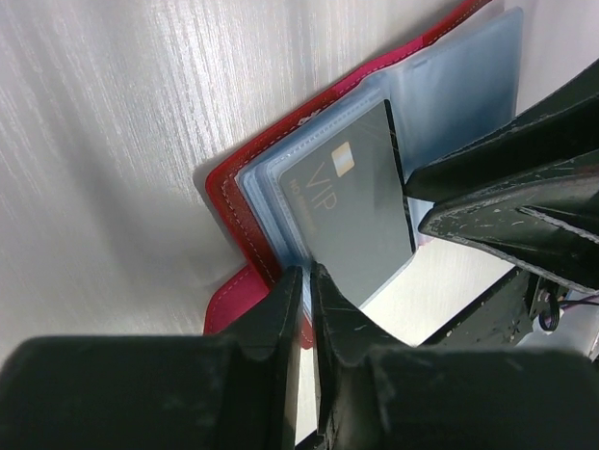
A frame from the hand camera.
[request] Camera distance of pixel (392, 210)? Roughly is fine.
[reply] 0.16 metres
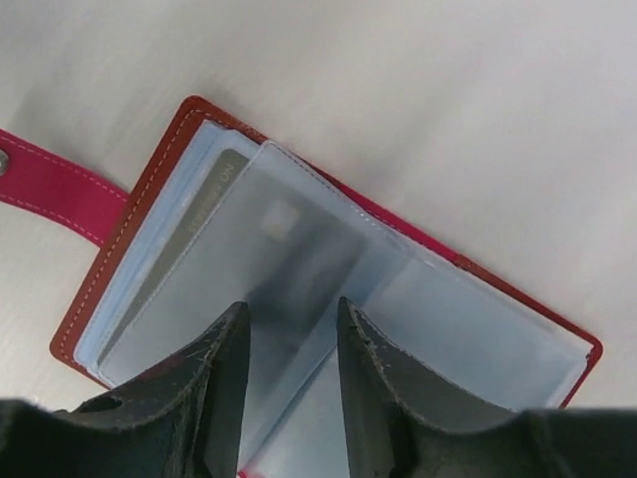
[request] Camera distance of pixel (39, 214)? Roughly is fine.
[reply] 0.16 metres
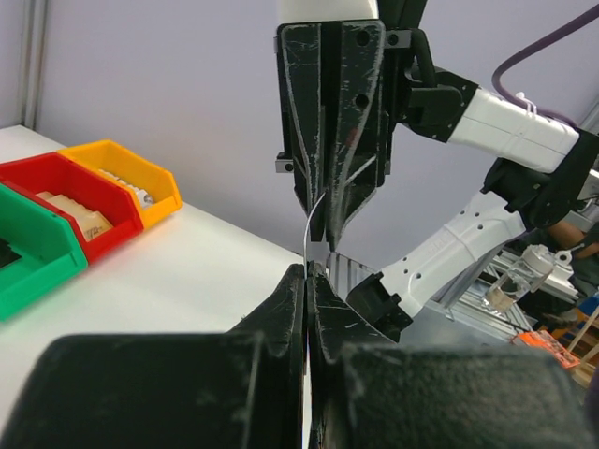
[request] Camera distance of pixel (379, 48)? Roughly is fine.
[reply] 0.19 metres
